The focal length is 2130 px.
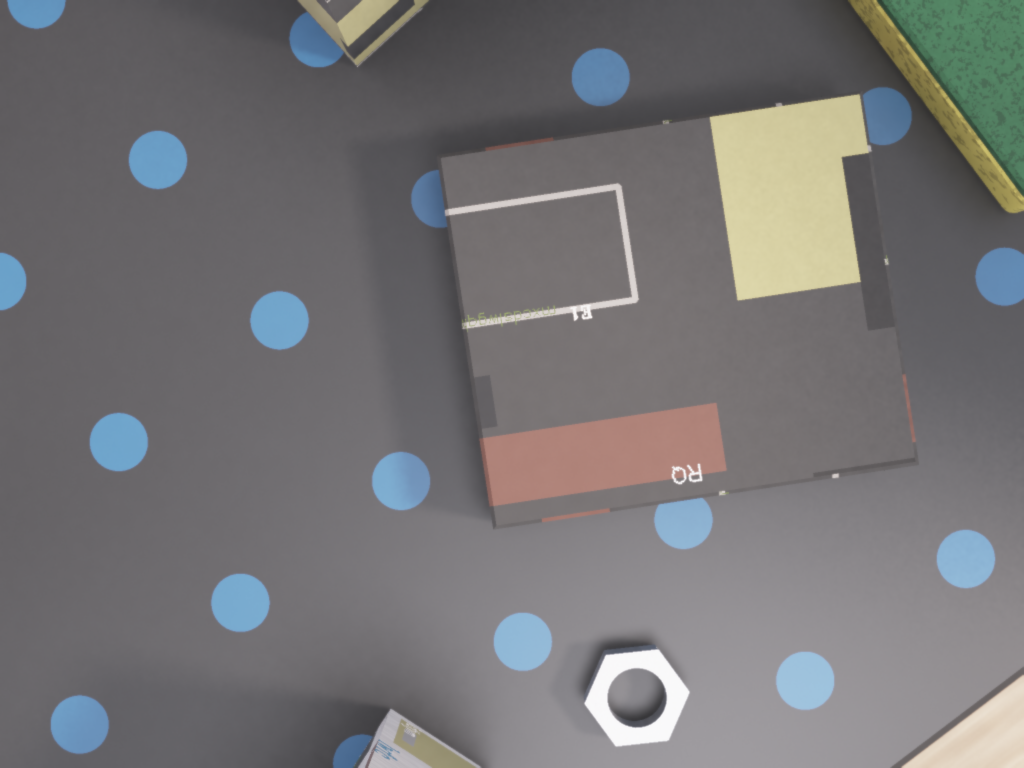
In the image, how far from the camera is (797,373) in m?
0.436

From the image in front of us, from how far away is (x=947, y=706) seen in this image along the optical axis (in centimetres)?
46.2

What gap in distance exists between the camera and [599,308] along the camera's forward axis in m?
0.436

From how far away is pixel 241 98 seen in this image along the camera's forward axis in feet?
1.518

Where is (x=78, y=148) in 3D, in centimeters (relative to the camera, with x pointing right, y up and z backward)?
(-9.4, 5.1, -46.3)

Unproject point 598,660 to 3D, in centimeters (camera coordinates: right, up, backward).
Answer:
(1.9, -6.0, -46.2)

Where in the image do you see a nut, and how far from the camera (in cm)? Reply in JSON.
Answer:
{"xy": [649, 725], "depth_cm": 45.2}

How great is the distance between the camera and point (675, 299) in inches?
17.16

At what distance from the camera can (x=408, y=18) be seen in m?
0.459

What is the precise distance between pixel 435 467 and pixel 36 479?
3.41 inches

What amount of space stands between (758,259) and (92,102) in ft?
0.487

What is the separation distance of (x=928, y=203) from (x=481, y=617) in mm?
132

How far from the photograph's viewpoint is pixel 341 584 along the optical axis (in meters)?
0.462

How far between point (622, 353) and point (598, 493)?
2.9 cm

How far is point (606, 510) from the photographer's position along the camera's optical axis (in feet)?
1.430
